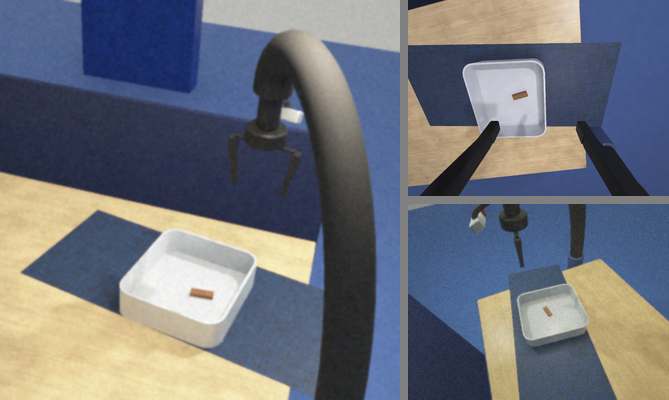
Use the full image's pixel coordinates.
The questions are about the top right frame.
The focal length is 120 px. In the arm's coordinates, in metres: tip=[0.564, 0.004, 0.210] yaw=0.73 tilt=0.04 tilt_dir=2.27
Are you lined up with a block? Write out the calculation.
Block: at (519, 95)
Going straight down, the gripper lands at: (540, 76)
Offset right in the picture ≈ -0.067 m
Offset up in the picture ≈ -0.062 m
Picture right, in the arm's axes = (cos(yaw), sin(yaw)) = (cos(0.73), sin(0.73)) = (0.745, 0.667)
Picture up, in the arm's axes = (-sin(yaw), cos(yaw)) = (-0.667, 0.745)
Move = offset right · picture right + offset up · picture up = -0.067 · (0.745, 0.667) + (-0.062) · (-0.667, 0.745) = (-0.009, -0.091) m
Goal = tip + move = (0.564, 0.004) + (-0.009, -0.091) = (0.555, -0.087) m
Distance to move = √((-0.009)² + (-0.091)²) = 0.091 m
Lined up (within 0.02 m)? 0.091 ≥ 0.02, so no
